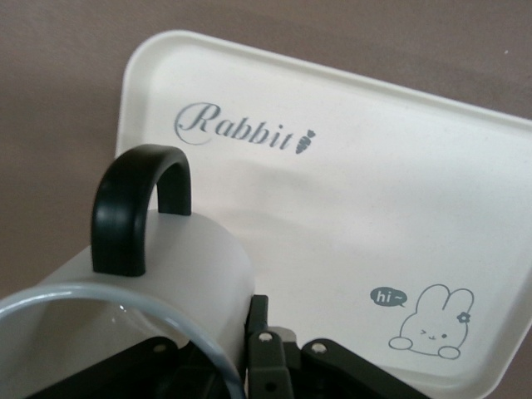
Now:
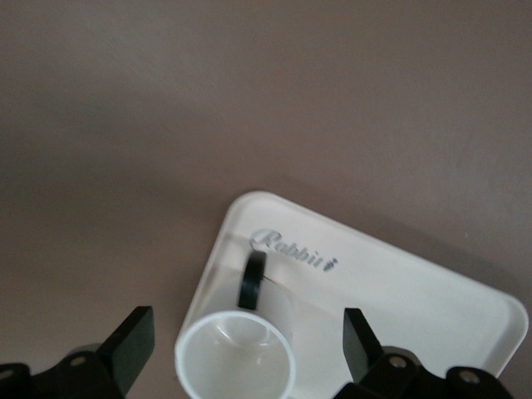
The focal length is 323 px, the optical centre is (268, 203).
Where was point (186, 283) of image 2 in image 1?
hidden
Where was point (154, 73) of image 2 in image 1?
out of view
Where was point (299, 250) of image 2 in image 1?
[254, 128]
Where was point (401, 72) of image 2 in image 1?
out of view
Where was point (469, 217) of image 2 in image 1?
[511, 18]
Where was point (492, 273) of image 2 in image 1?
out of view
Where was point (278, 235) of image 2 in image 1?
[216, 109]
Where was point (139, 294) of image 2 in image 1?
[29, 251]
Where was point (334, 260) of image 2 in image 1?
[310, 134]
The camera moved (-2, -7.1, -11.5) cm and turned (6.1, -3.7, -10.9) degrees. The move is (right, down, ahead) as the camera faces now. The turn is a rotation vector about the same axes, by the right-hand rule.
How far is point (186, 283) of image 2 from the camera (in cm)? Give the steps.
Match in image 1: hidden, so can't triangulate
Depth by eye ≈ 33.8 cm
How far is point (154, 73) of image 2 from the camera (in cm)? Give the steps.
Match in image 1: out of view, so can't triangulate
Depth by eye ≈ 30.3 cm
